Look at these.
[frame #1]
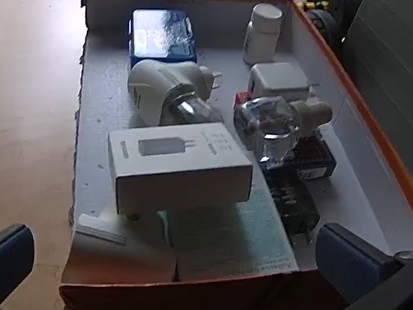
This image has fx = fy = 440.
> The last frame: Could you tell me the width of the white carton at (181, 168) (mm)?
About 76 millimetres.
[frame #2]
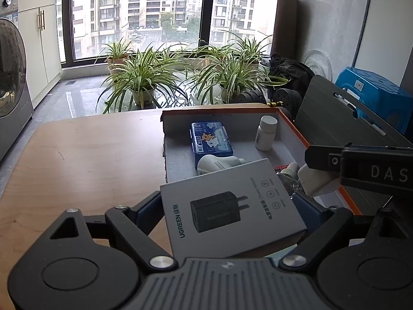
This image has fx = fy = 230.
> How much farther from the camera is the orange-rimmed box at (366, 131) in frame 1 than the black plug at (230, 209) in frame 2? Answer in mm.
201 millimetres.
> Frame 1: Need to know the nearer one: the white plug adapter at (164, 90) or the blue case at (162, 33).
The white plug adapter.
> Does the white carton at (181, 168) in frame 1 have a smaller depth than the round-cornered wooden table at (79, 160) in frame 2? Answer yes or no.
Yes.
